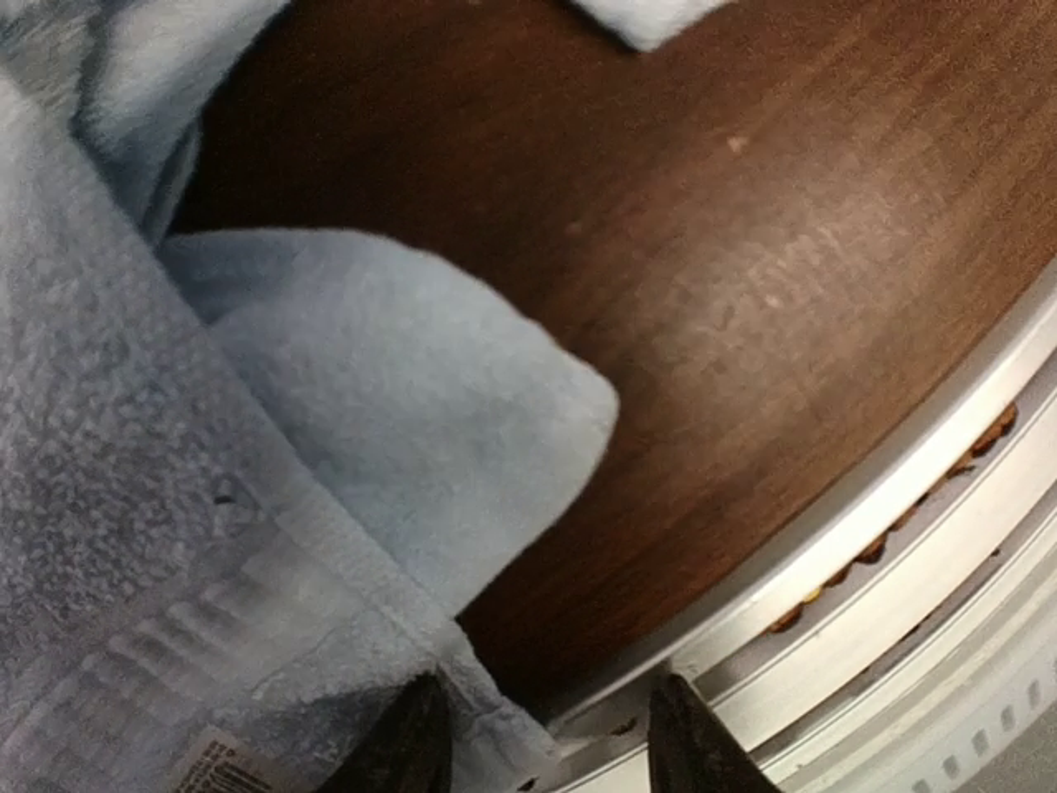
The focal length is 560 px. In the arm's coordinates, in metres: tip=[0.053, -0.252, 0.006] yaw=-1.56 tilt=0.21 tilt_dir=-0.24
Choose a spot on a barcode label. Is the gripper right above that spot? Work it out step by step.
Barcode label: at (218, 764)
Spot straight below the gripper: (547, 695)
Offset right in the image ~ -0.060 m
Offset up in the image ~ -0.006 m
Image right, in the arm's axes = (cos(yaw), sin(yaw)) = (cos(-1.56), sin(-1.56)) = (0.011, -1.000)
Image up, in the arm's axes = (-sin(yaw), cos(yaw)) = (1.000, 0.011)
Move = offset right * image right + offset up * image up = -0.060 * (0.011, -1.000) + (-0.006) * (1.000, 0.011) = (-0.007, 0.060) m
Goal = tip + move = (0.053, -0.252) + (-0.007, 0.060) = (0.046, -0.192) m
Length of the move = sqrt((-0.007)**2 + 0.060**2) = 0.060 m
Lined up (within 0.02 m)? 0.060 >= 0.02, so no
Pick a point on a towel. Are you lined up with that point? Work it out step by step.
Towel: at (281, 441)
Spot straight below the gripper: (547, 695)
Offset right in the image ~ -0.037 m
Offset up in the image ~ 0.052 m
Image right, in the arm's axes = (cos(yaw), sin(yaw)) = (cos(-1.56), sin(-1.56)) = (0.011, -1.000)
Image up, in the arm's axes = (-sin(yaw), cos(yaw)) = (1.000, 0.011)
Move = offset right * image right + offset up * image up = -0.037 * (0.011, -1.000) + 0.052 * (1.000, 0.011) = (0.052, 0.038) m
Goal = tip + move = (0.053, -0.252) + (0.052, 0.038) = (0.105, -0.214) m
Length of the move = sqrt(0.052**2 + 0.038**2) = 0.064 m
Lined up (within 0.02 m)? 0.064 >= 0.02, so no
